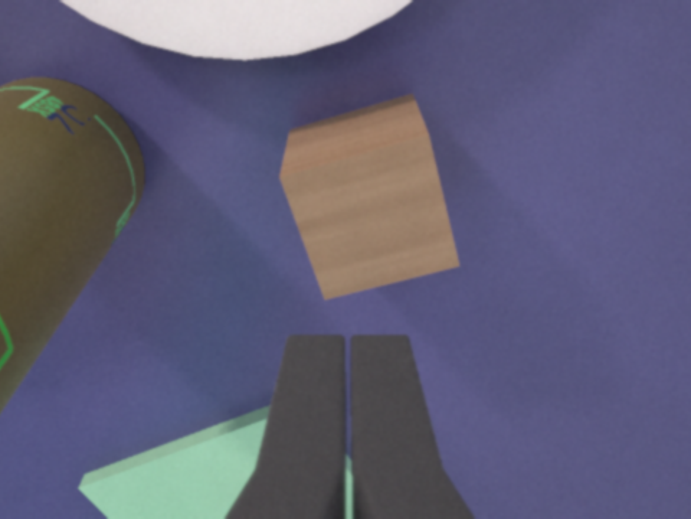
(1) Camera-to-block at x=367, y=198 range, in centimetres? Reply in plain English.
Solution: From the lens, the block at x=367, y=198 is about 16.2cm away.
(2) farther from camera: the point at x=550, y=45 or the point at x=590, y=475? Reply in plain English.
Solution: Of the two, the point at x=550, y=45 and the point at x=590, y=475, the farther is the point at x=590, y=475.
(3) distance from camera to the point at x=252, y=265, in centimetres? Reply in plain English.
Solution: Along the camera's viewing axis, the point at x=252, y=265 is 21.7cm out.
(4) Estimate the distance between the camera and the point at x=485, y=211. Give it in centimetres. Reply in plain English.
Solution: The z-distance from the camera to the point at x=485, y=211 is 20.7cm.
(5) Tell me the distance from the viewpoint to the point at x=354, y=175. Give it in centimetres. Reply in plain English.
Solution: The point at x=354, y=175 sits 15.9cm from the camera.
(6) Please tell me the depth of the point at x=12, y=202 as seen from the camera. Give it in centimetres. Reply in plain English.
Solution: From the viewpoint of this photo, the point at x=12, y=202 is 12.7cm away.
